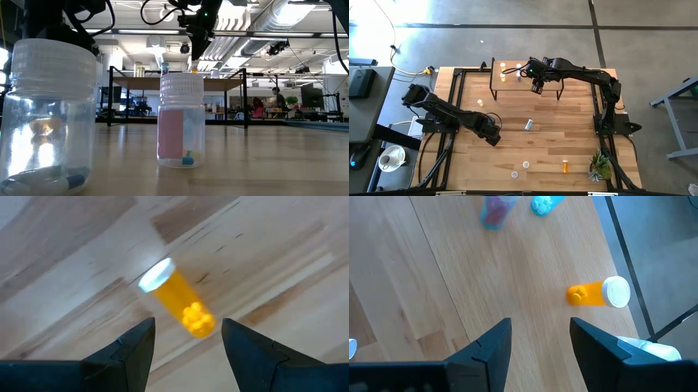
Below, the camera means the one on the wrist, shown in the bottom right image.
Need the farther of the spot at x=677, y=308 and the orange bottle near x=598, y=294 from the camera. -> The spot at x=677, y=308
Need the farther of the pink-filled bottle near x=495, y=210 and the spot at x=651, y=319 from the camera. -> The spot at x=651, y=319
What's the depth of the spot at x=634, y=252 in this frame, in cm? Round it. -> 162 cm
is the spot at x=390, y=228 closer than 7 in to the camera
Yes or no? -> No
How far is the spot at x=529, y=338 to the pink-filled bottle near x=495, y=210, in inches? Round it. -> 5 in
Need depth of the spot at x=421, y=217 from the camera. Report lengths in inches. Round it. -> 6 in
